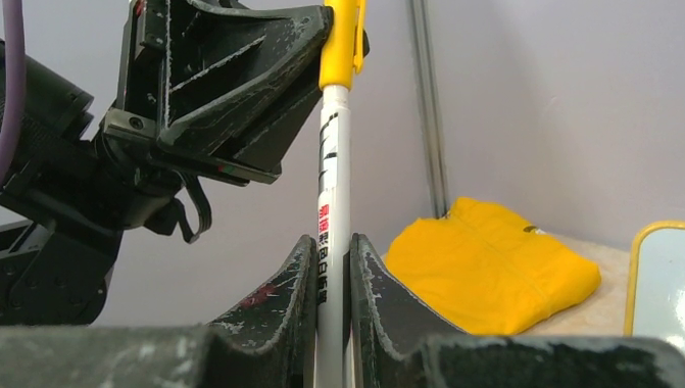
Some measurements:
I'd like the distance from the camera to the point at [509, 214]. I need it in meters. Roughly is fine. ~0.79 m.
What's the depth of the point at [559, 12] in this frame? I need it in meters. Roughly is fine. ~0.68 m.
Which is farther from the spot the photo was taken from, the point at [538, 322] or the point at [494, 75]? The point at [494, 75].
Does the point at [90, 251] or the point at [253, 61] sit farther from the camera? The point at [90, 251].
Please tell me the depth of the point at [646, 300] as seen from the camera. I need it in meters. Roughly is fine. ~0.33 m.
